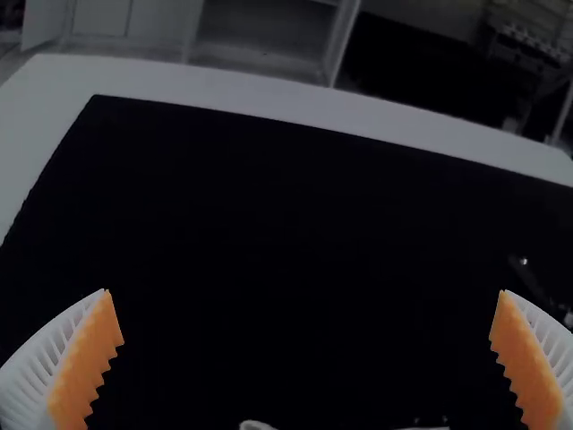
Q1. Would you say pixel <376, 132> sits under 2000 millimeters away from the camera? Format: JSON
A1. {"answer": true}

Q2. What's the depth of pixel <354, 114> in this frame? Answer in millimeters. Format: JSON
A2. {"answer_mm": 922}

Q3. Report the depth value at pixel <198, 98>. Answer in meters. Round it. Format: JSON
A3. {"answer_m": 0.80}

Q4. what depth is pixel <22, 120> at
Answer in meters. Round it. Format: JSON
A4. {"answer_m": 0.60}

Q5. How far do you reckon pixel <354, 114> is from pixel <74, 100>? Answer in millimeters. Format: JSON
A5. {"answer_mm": 521}

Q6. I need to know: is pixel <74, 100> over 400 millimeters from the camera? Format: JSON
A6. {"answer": true}

